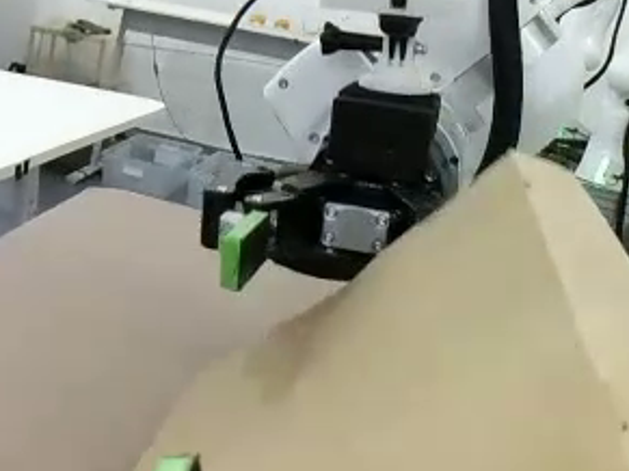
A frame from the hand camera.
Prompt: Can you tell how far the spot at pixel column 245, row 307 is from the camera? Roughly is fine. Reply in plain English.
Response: 2 ft from the camera.

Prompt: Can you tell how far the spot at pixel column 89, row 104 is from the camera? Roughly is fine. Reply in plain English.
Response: 4 ft from the camera.

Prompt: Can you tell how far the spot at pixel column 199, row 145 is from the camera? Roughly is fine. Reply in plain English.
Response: 13 ft from the camera.

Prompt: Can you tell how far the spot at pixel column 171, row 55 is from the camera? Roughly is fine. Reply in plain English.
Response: 13 ft from the camera.

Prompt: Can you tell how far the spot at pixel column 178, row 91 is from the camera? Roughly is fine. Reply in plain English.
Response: 13 ft from the camera.

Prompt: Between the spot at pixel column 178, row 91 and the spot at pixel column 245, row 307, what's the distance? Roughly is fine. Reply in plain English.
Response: The distance is about 11 ft.

